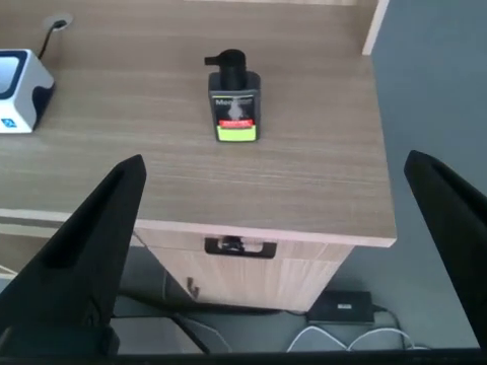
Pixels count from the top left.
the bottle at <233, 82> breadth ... 61 mm
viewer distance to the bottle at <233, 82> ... 391 mm
